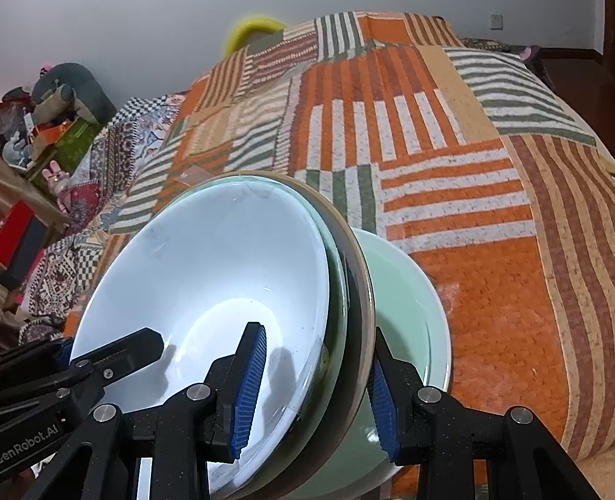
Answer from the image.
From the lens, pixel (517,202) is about 7.9 inches away.
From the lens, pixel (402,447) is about 2.4 inches away.
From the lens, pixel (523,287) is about 7.0 inches away.
